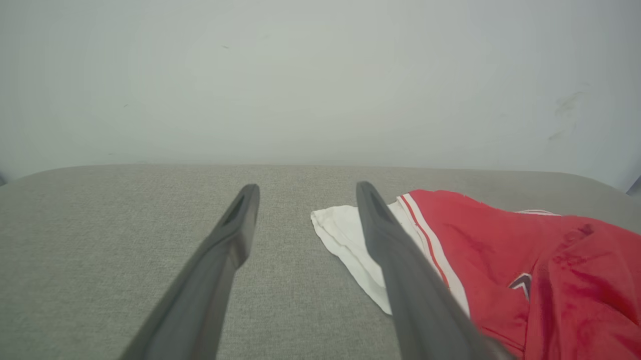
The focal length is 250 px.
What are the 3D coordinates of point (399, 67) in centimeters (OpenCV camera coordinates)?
(16.8, -22.2, 50.9)

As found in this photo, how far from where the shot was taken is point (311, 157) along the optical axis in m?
0.589

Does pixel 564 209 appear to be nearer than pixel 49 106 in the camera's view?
Yes

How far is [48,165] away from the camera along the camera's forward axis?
525 mm

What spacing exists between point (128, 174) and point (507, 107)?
2.627ft

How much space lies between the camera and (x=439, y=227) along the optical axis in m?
0.279

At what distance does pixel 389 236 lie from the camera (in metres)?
0.075

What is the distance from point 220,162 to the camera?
1.862ft

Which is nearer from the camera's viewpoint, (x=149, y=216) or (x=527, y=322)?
(x=527, y=322)

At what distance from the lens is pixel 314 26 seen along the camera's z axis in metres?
0.453

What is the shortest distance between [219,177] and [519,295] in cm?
37.3

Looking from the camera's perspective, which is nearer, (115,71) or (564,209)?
(564,209)

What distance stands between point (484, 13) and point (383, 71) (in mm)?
234

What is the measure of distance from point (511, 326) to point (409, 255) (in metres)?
0.219

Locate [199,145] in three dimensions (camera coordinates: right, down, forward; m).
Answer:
(-0.268, -0.061, 0.542)

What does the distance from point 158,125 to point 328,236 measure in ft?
1.517

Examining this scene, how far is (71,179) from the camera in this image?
0.331 metres

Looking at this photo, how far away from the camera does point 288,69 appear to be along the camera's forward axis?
48.6 cm

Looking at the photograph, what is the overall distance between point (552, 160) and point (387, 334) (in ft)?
2.736

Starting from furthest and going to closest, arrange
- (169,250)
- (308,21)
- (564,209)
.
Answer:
(308,21) → (564,209) → (169,250)

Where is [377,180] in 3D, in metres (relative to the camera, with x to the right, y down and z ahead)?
(0.092, 0.013, 0.383)

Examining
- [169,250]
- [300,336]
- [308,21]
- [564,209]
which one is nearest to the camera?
[300,336]

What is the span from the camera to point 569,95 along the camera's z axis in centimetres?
59.1
